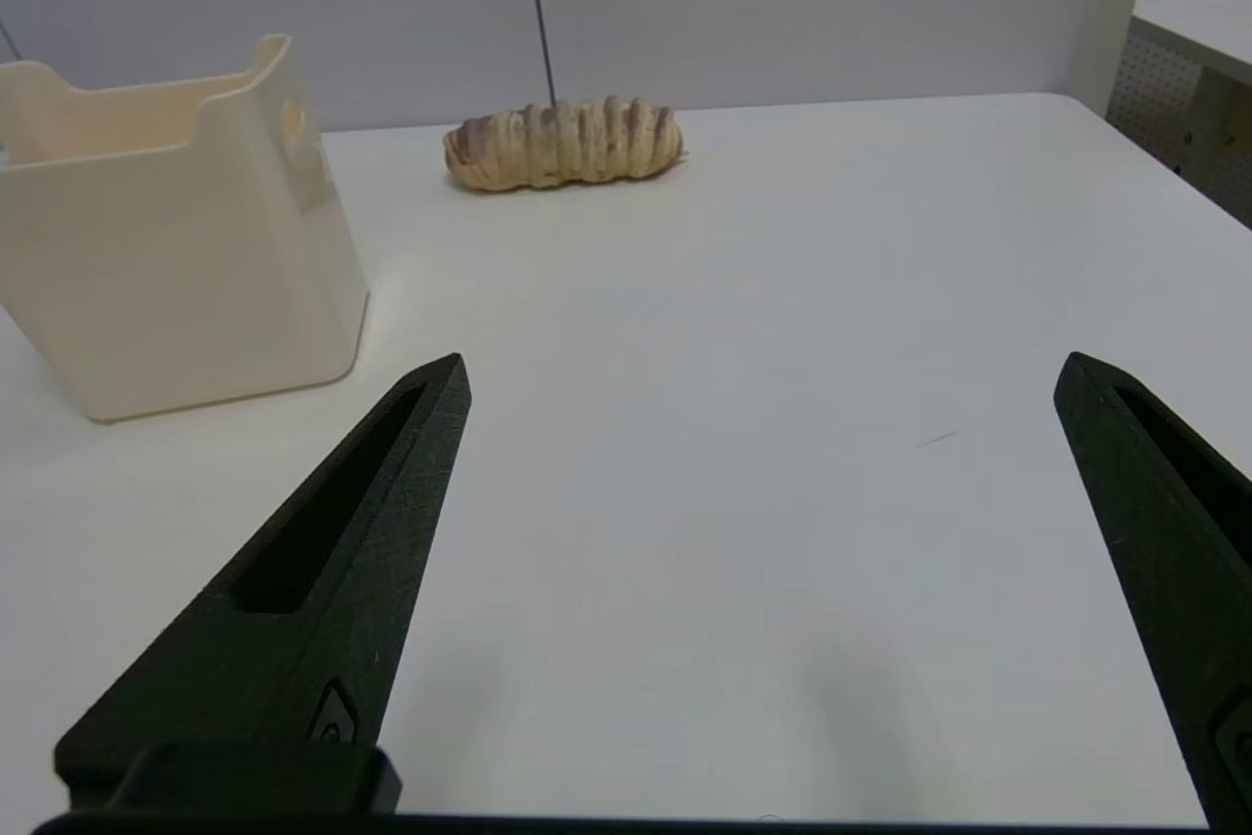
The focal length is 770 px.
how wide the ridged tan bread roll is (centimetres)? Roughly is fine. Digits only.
5
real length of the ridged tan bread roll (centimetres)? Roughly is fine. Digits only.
15
